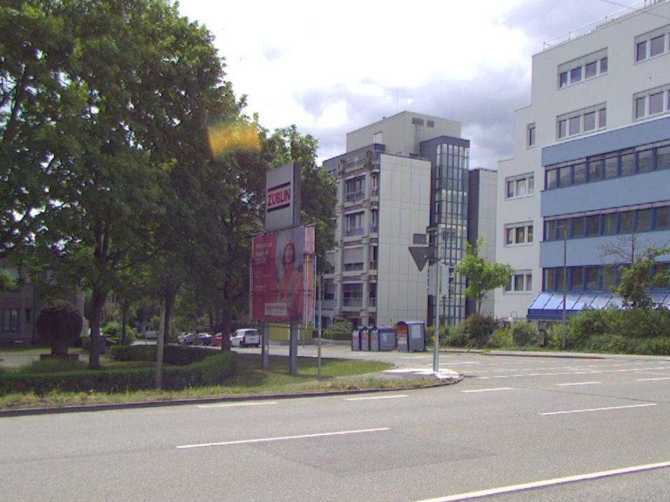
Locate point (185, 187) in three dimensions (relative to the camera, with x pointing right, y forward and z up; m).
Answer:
(-5.21, 23.62, 2.12)

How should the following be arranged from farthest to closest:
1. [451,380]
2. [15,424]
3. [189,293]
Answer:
1. [189,293]
2. [451,380]
3. [15,424]

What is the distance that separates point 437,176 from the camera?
7310cm

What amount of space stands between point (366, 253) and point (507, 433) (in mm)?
60081

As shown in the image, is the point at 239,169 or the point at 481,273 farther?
the point at 481,273

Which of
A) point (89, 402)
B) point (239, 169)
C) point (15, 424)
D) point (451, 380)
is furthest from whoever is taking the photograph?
point (239, 169)

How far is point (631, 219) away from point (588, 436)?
136 feet

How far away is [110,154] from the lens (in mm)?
17490

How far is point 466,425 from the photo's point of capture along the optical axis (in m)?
9.09

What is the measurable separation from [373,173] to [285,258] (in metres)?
48.7

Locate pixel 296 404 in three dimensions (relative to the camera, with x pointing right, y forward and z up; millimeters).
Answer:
(-637, 11036, -2432)

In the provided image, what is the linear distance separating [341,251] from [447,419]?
63024 mm

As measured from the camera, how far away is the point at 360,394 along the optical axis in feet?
41.9

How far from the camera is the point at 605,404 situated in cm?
1146

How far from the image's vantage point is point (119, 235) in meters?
19.8

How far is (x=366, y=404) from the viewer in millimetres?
11537

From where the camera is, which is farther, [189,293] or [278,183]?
[189,293]

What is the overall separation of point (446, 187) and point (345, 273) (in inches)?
541

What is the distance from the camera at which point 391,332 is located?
4688 cm

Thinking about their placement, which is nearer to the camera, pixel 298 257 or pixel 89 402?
pixel 89 402

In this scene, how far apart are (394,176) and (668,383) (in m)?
55.1

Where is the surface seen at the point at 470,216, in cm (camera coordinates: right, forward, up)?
(1465, 7574, 353)

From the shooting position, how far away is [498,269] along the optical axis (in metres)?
45.4
